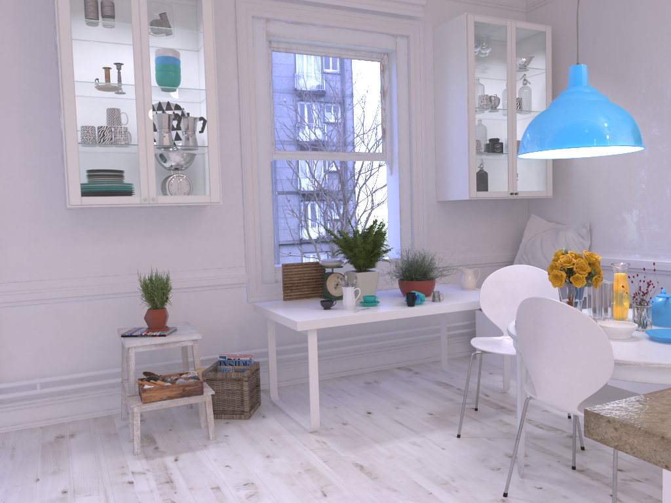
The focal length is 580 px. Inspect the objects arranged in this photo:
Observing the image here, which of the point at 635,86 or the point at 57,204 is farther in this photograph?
the point at 635,86

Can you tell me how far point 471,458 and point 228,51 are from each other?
9.26ft

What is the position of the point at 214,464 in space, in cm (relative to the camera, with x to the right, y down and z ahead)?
(-57, 100, 274)

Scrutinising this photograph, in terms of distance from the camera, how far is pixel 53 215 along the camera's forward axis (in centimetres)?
336

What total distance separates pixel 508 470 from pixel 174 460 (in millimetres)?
1555

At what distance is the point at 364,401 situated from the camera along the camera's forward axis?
11.8ft

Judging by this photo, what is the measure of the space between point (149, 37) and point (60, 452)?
2.23m

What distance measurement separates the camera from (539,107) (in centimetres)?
442

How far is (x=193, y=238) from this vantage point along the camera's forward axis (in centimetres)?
372

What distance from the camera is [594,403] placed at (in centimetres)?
216

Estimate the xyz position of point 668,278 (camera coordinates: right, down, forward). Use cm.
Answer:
(220, 18, 384)

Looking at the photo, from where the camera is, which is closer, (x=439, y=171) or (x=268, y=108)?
(x=268, y=108)

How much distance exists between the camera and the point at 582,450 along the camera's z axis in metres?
2.76

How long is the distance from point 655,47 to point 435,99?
58.8 inches

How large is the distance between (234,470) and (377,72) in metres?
3.04

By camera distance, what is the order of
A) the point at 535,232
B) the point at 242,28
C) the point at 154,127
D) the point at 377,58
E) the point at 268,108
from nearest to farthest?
the point at 154,127, the point at 242,28, the point at 268,108, the point at 377,58, the point at 535,232

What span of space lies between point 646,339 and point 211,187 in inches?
91.5

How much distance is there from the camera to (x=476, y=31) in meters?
4.13

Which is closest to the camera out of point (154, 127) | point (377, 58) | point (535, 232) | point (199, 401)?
point (199, 401)

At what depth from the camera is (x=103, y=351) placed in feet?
11.5

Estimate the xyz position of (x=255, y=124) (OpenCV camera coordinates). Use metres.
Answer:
(-0.53, -0.85, 3.90)

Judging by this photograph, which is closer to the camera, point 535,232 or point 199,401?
point 199,401

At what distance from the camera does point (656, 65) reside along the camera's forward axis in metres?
3.83
